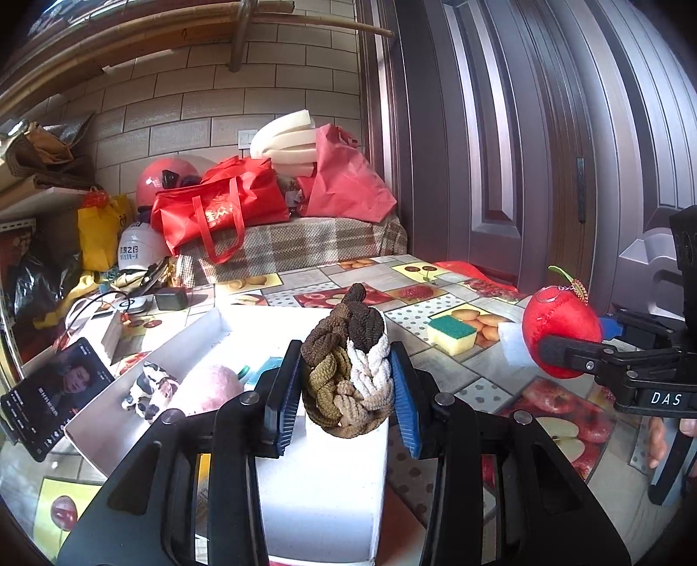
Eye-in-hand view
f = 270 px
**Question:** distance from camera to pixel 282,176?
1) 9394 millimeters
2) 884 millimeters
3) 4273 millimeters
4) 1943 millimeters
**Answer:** 2

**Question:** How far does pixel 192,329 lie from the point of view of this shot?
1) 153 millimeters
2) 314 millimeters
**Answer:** 2

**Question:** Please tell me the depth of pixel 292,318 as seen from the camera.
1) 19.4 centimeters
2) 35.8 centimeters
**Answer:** 2

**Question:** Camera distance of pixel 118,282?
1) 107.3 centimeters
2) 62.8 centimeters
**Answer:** 2

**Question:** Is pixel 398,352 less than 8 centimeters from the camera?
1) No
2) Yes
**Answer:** 1

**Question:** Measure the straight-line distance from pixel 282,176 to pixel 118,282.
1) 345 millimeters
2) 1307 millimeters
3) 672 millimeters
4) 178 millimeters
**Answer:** 3

